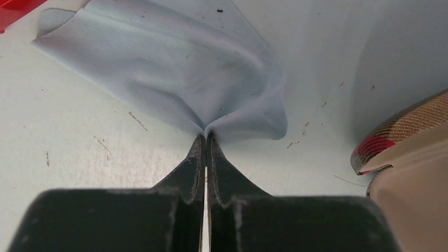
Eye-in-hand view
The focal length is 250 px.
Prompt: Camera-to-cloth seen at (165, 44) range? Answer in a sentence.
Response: In this image, the depth of the cloth is roughly 13.8 centimeters.

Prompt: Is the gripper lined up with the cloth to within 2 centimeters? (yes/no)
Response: No.

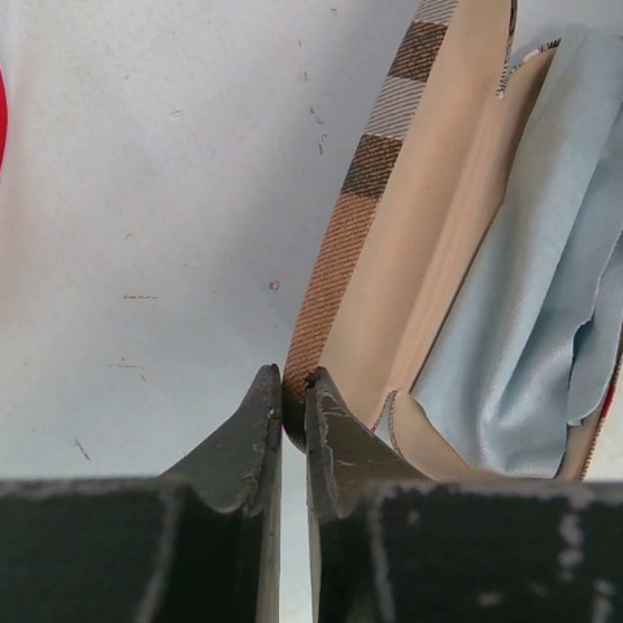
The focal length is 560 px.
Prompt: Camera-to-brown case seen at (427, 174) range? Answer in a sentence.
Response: In this image, the depth of the brown case is roughly 15.9 centimeters.

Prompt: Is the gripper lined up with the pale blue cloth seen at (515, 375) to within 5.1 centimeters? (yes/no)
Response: No.

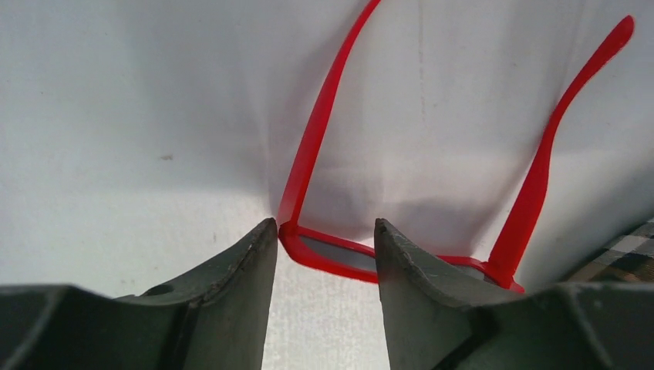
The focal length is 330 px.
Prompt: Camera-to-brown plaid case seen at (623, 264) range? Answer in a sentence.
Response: In this image, the depth of the brown plaid case is roughly 22.5 centimeters.

